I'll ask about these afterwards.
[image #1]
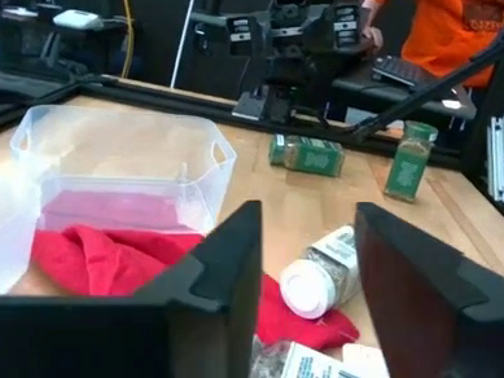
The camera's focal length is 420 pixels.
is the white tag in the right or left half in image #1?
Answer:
right
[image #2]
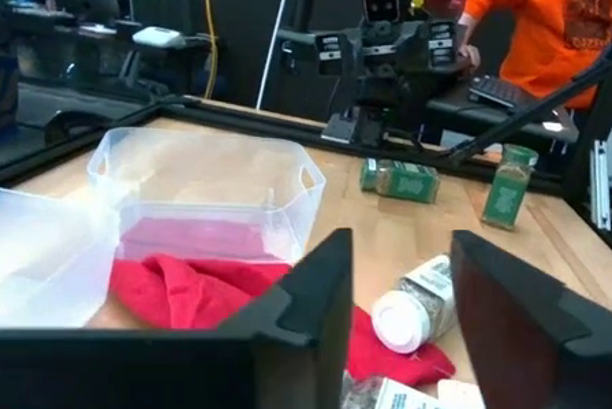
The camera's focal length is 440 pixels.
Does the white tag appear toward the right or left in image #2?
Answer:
right
